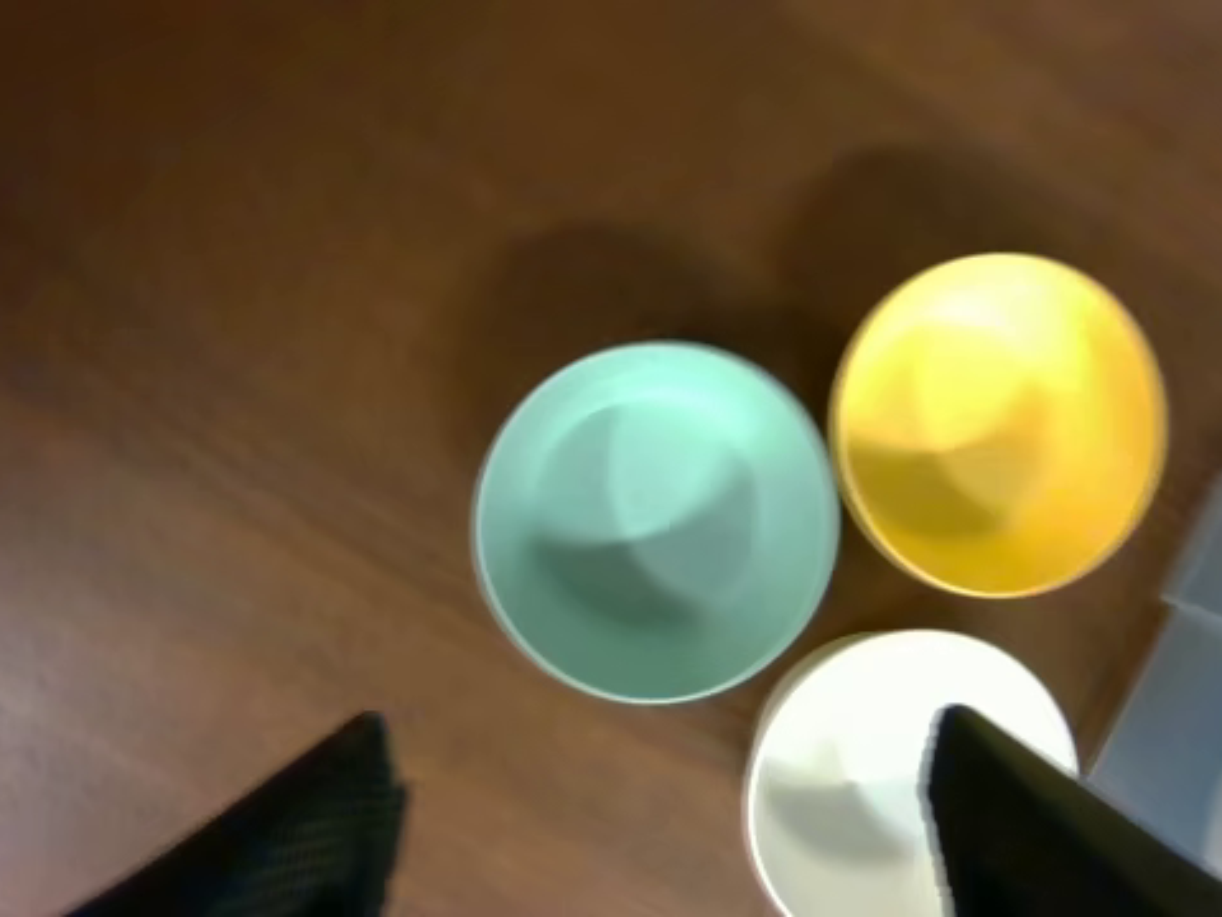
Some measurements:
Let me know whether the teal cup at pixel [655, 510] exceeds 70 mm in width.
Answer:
Yes.
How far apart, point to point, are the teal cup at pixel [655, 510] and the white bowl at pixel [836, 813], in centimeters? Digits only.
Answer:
14.1
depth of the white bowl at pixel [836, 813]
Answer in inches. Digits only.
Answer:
12.9
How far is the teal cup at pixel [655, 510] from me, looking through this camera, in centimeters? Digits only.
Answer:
31.9
